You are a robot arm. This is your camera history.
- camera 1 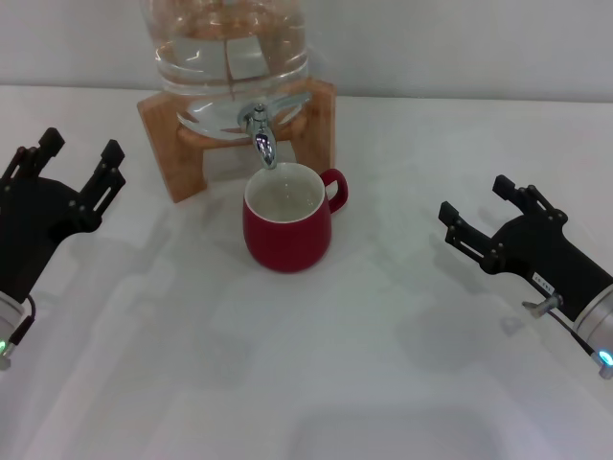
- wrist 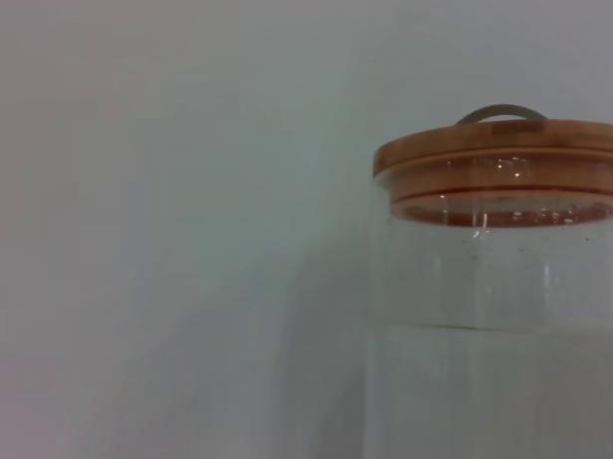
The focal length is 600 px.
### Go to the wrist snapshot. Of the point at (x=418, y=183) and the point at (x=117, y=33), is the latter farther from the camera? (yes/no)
yes

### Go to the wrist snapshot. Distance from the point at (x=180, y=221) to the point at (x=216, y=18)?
around 15.3 cm

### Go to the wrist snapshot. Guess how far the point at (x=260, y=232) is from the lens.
around 42.0 cm

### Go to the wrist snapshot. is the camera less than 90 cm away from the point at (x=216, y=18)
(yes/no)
yes

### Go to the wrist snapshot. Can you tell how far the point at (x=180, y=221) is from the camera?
around 41.8 cm

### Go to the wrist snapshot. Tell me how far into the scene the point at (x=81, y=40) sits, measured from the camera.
around 43.6 cm

